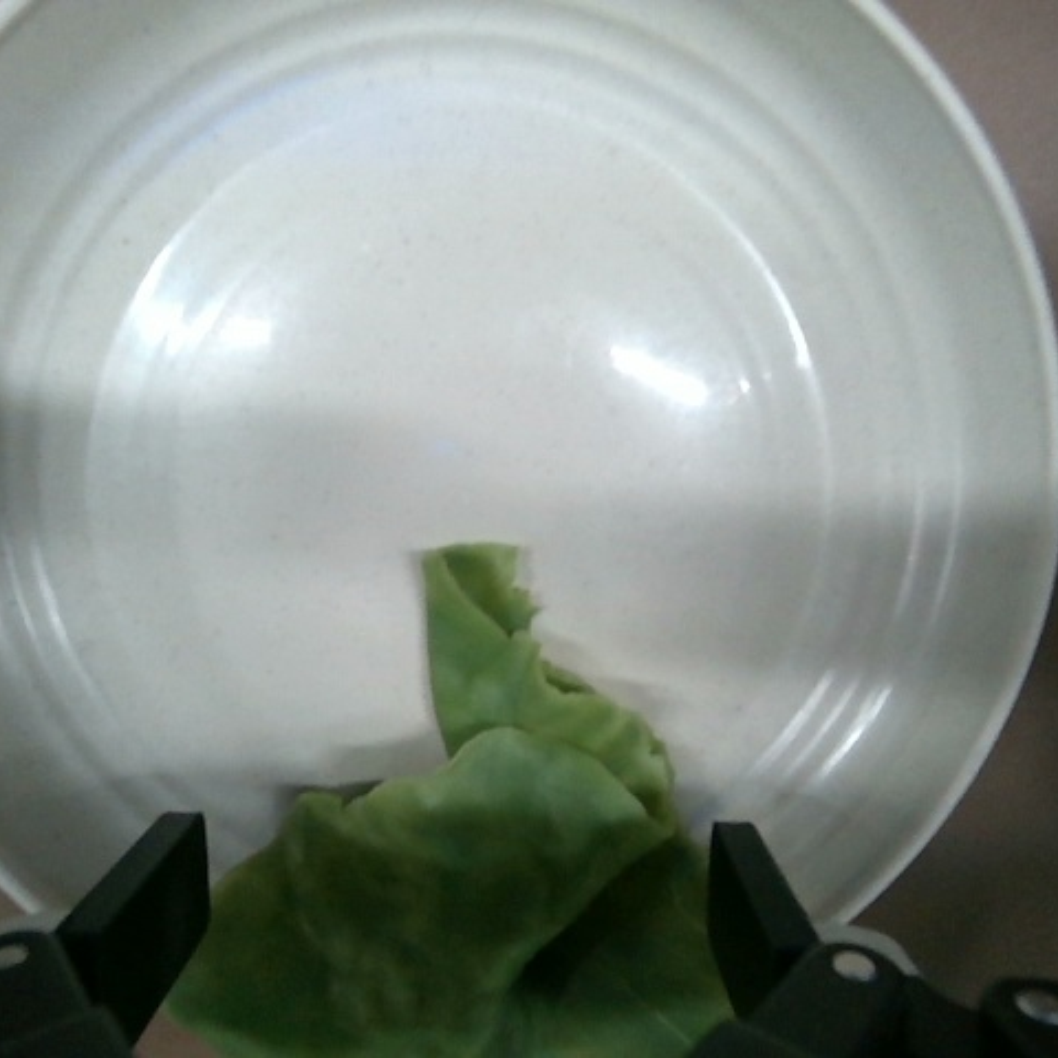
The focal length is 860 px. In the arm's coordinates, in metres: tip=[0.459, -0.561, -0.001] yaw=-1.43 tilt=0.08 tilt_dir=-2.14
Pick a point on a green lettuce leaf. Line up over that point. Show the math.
Green lettuce leaf: at (461, 902)
Going straight down, the gripper lands at: (460, 861)
Offset right in the image ≈ 0.000 m
Offset up in the image ≈ 0.003 m
Image right, in the arm's axes = (cos(yaw), sin(yaw)) = (cos(-1.43), sin(-1.43)) = (0.140, -0.990)
Image up, in the arm's axes = (-sin(yaw), cos(yaw)) = (0.990, 0.140)
Move = offset right × image right + offset up × image up = 0.000 × (0.140, -0.990) + 0.003 × (0.990, 0.140) = (0.003, 0.000) m
New position = tip + move = (0.459, -0.561) + (0.003, 0.000) = (0.462, -0.561) m
Length of the move = √(0.003² + 0.000²) = 0.003 m
Lined up already (within 0.02 m)? 0.003 < 0.02, so yes
